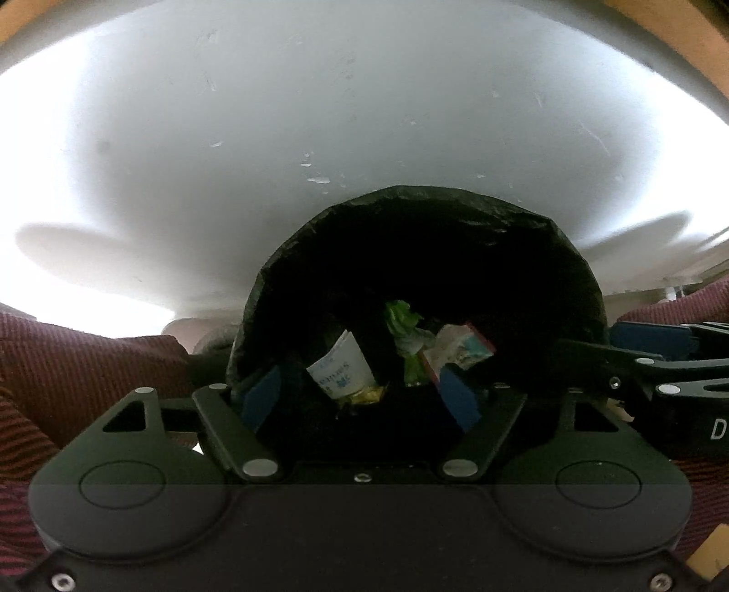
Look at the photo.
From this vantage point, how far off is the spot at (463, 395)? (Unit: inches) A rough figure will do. 5 inches
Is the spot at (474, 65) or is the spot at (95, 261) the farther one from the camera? The spot at (95, 261)
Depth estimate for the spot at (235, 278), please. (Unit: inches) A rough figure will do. 14 inches
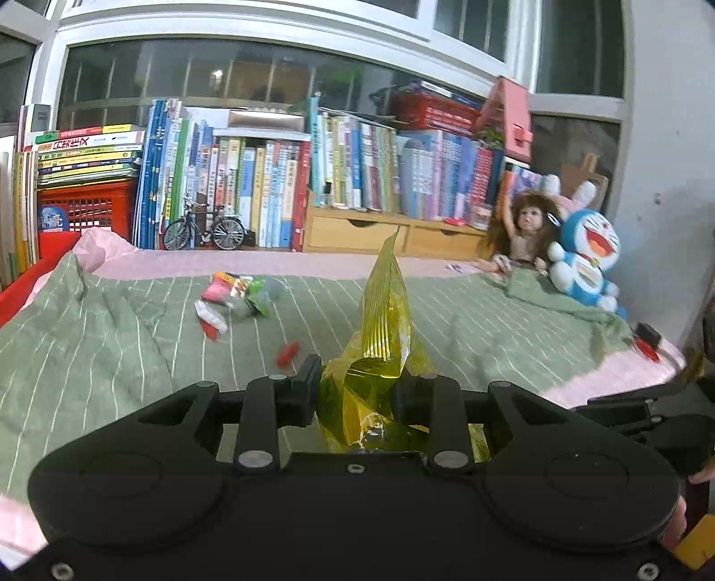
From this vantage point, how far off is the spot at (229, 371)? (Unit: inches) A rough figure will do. 12 inches
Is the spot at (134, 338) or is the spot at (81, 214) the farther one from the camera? The spot at (81, 214)
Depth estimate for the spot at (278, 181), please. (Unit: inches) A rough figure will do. 26 inches
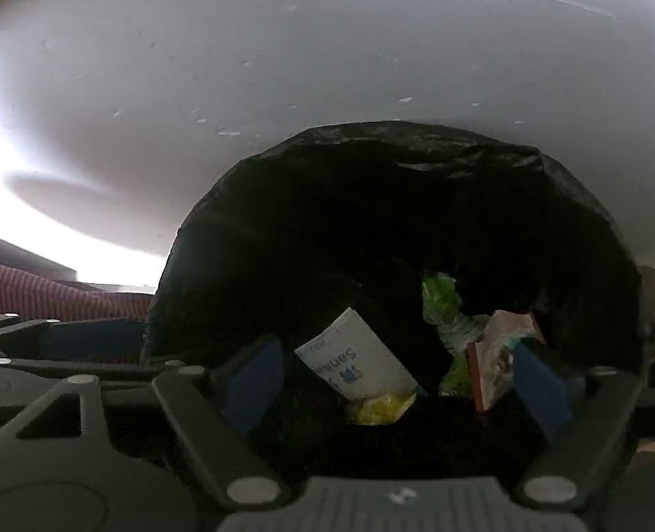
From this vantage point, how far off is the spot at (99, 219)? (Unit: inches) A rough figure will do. 20 inches
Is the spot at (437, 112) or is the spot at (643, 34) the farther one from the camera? The spot at (437, 112)
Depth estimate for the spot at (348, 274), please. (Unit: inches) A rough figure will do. 15 inches
